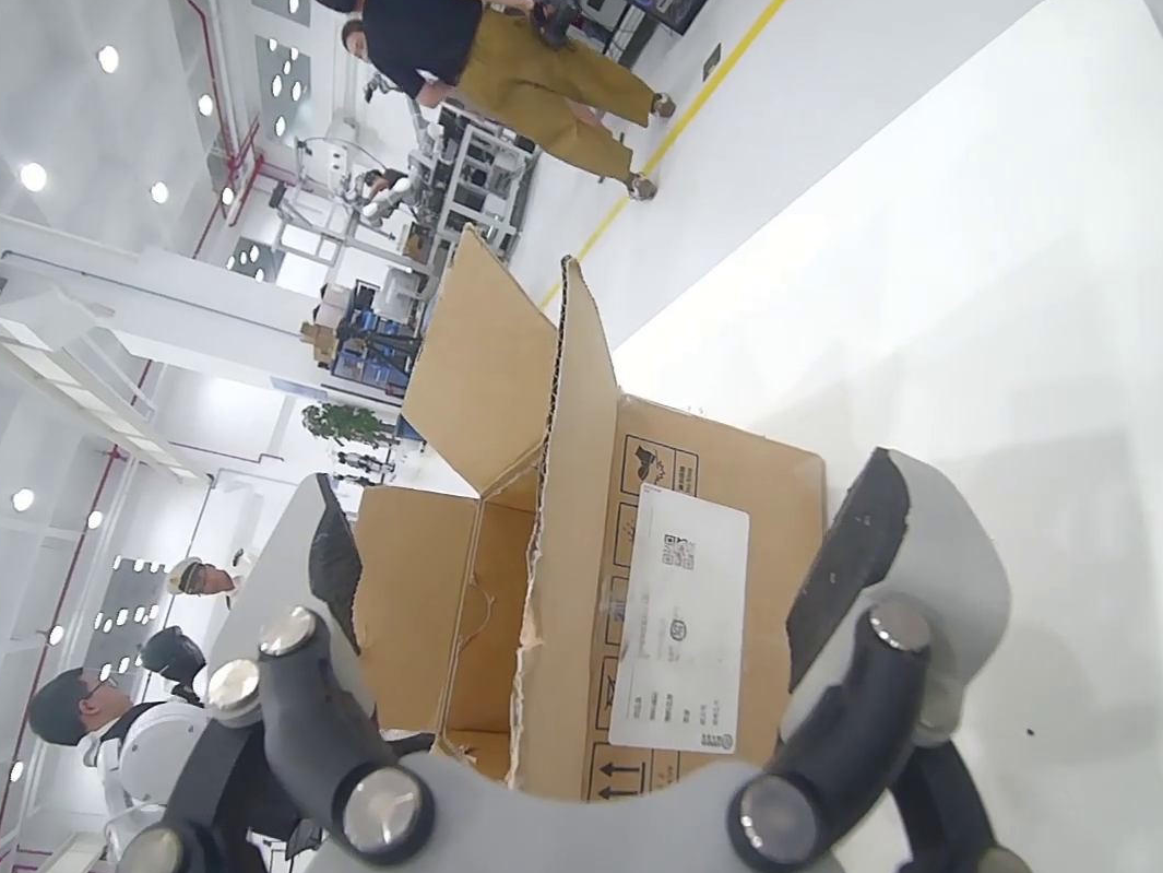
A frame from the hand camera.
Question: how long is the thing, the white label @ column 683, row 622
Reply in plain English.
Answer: Approximately 12.5 cm.

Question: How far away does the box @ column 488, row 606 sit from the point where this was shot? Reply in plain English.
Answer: I'd say 52.3 cm.

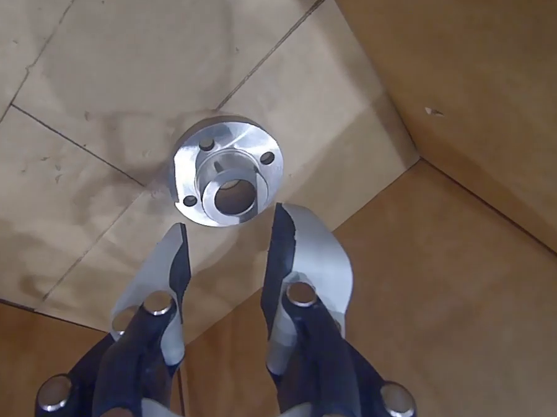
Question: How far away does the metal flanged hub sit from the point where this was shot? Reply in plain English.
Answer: I'd say 13.2 cm.

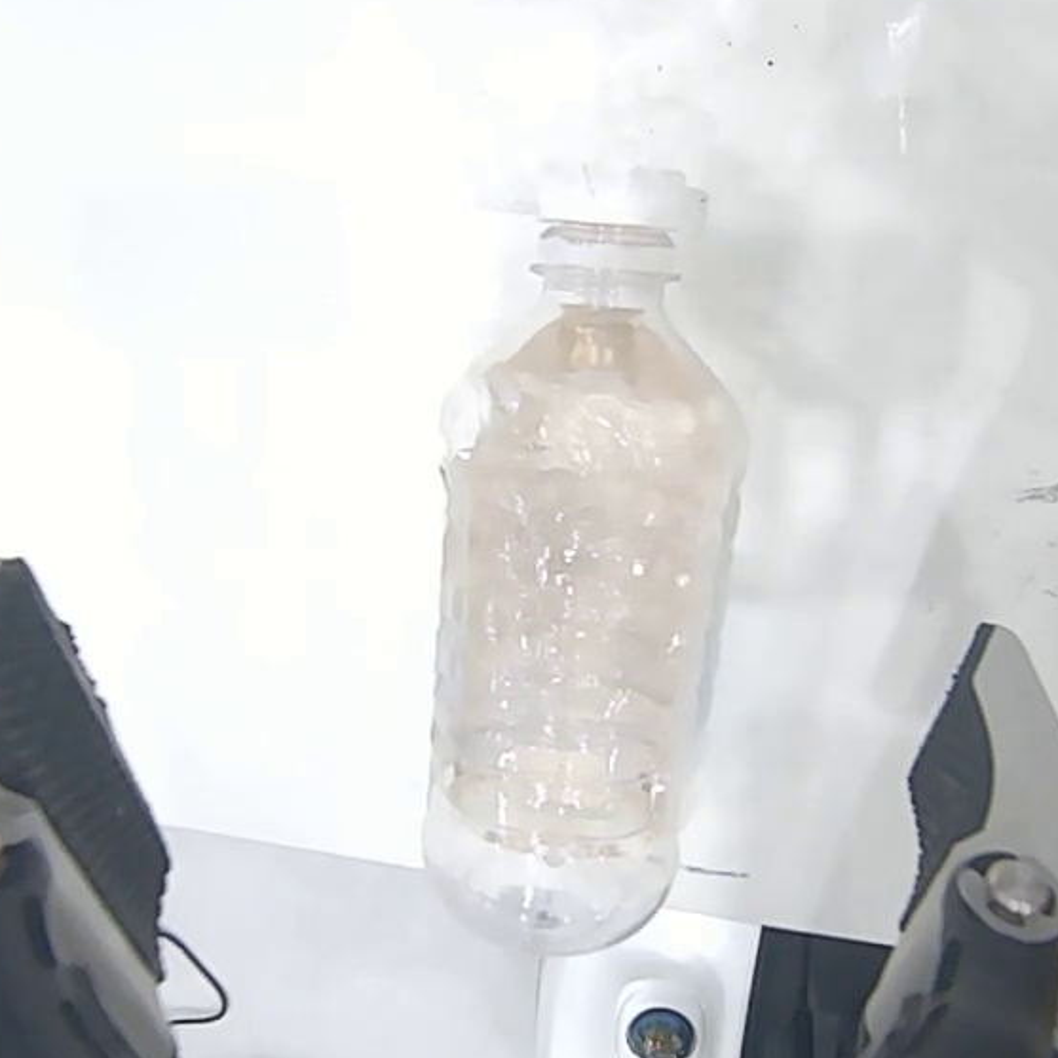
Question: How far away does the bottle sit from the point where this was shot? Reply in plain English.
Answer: I'd say 18.1 cm.

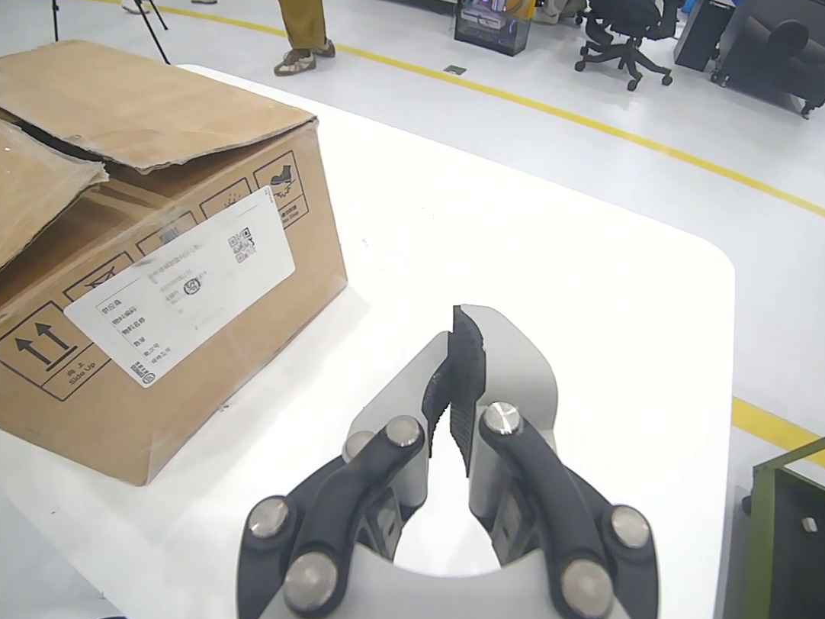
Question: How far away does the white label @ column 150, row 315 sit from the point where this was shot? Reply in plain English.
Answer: I'd say 20.3 cm.

